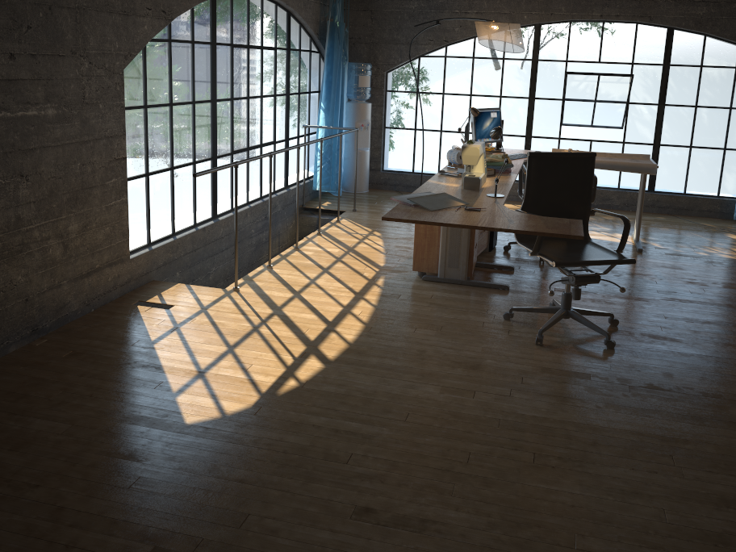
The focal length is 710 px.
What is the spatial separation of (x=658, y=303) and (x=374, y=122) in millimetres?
4444

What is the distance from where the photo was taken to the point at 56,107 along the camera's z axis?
3654 millimetres

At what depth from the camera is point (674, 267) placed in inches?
220

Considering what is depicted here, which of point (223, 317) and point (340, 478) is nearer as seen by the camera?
point (340, 478)

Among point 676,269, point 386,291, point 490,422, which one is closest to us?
point 490,422

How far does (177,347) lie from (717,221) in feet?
19.6

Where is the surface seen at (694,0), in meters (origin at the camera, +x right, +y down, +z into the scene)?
(3.33, -2.80, 7.02)

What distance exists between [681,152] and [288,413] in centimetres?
1591

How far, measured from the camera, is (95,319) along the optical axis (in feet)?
13.4

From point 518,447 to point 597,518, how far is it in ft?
1.57

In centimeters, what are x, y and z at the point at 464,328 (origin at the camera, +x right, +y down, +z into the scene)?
(56, 30, 414)

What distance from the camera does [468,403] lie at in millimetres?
3254

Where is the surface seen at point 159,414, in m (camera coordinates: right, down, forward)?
(-0.88, 0.58, 3.06)

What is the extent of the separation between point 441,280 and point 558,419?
195 centimetres

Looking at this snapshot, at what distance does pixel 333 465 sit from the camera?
2.74 metres

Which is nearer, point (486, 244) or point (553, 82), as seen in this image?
point (486, 244)

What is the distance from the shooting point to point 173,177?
16.3ft

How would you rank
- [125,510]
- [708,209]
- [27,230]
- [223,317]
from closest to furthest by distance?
[125,510], [27,230], [223,317], [708,209]

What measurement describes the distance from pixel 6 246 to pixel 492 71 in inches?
808

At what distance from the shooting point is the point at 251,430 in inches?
117

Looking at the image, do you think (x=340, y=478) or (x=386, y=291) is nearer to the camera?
(x=340, y=478)

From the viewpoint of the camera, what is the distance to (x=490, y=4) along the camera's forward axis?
754cm

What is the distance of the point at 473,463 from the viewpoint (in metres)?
2.78
